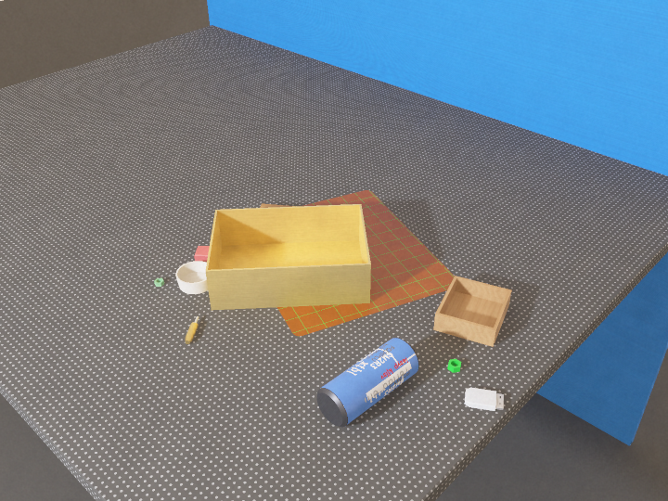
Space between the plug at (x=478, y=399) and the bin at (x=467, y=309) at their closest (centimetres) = 8.8
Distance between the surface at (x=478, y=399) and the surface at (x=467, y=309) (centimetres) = 17.6
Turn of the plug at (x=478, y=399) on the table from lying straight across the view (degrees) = 12
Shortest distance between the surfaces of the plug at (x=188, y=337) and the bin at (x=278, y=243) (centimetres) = 2.5
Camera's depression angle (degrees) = 36
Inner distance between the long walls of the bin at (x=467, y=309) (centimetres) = 7.6
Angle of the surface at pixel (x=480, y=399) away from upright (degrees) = 88
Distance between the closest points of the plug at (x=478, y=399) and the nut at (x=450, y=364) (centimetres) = 3.6
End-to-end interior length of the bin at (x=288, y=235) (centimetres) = 22.7
